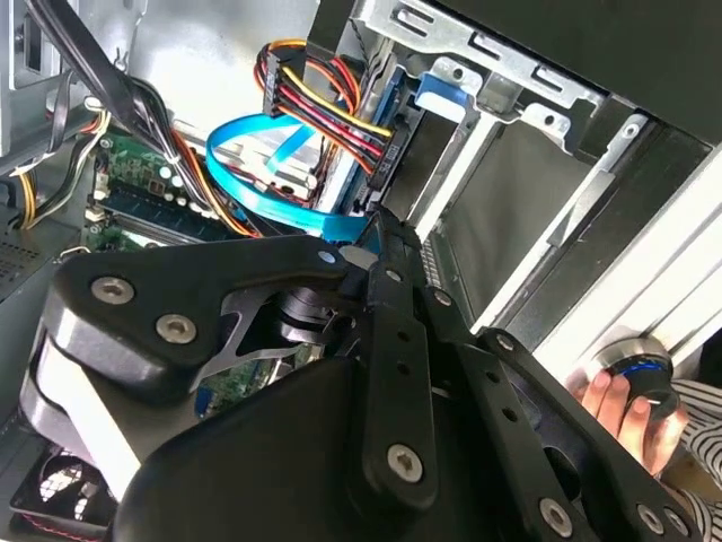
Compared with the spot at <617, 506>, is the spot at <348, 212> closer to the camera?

no

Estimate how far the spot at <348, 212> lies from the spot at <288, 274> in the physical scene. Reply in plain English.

They're about 8.7 cm apart.

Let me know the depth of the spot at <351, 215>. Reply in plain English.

The depth is 18.1 cm.

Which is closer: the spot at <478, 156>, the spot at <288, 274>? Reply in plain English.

I'd say the spot at <288, 274>.

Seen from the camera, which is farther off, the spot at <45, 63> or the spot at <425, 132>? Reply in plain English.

the spot at <45, 63>

